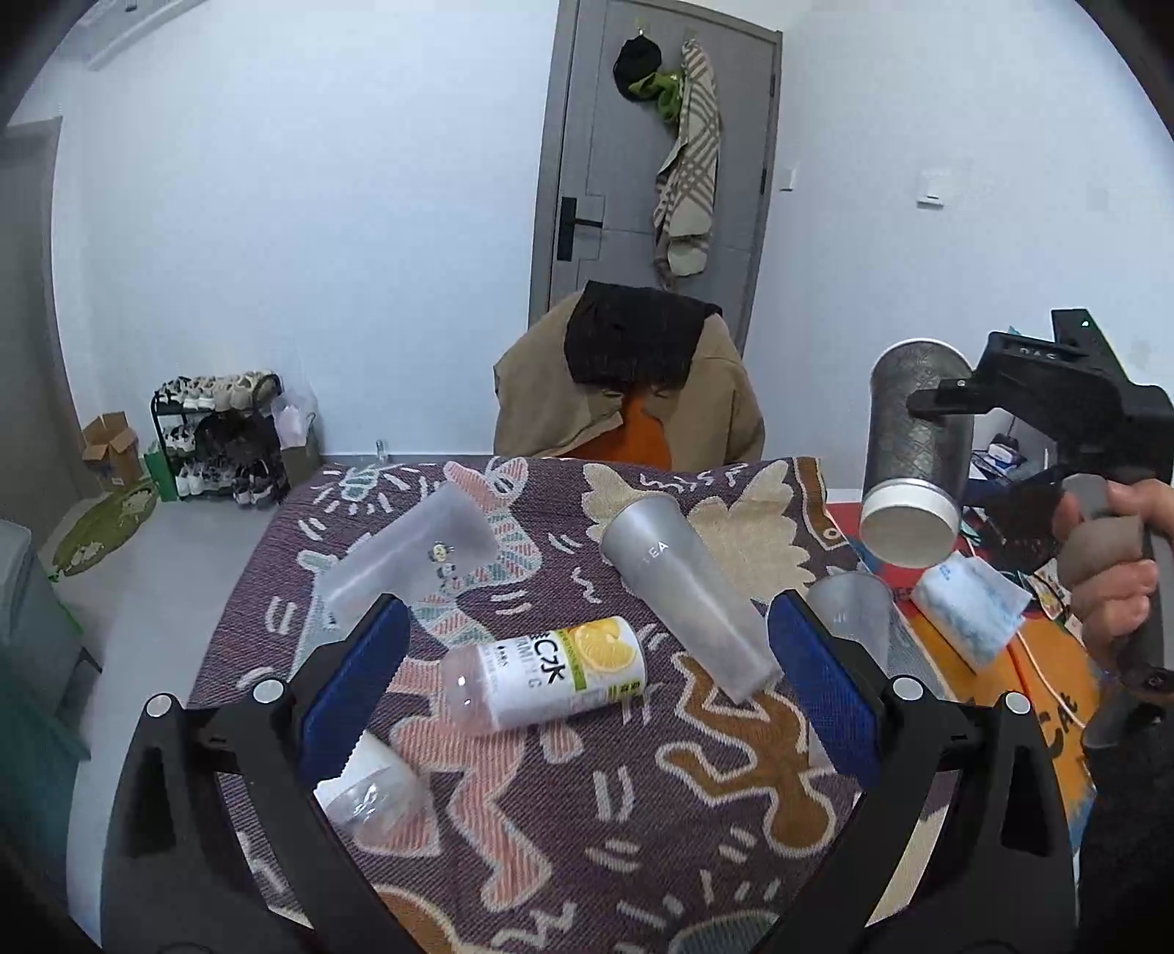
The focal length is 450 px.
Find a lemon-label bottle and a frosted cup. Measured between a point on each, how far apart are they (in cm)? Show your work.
Lemon-label bottle: pixel (556, 674), depth ~ 26.3 cm
Frosted cup: pixel (650, 541), depth ~ 37.1 cm
Gap across the image ~ 9.9 cm
Depth gap = 37.1 - 26.3 = 10.8 cm
Total distance = sqrt(gap across the image**2 + depth gap**2) = sqrt(9.9**2 + 10.8**2) = 14.7 cm
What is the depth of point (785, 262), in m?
1.43
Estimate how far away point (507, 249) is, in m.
1.46
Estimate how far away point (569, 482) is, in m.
0.50
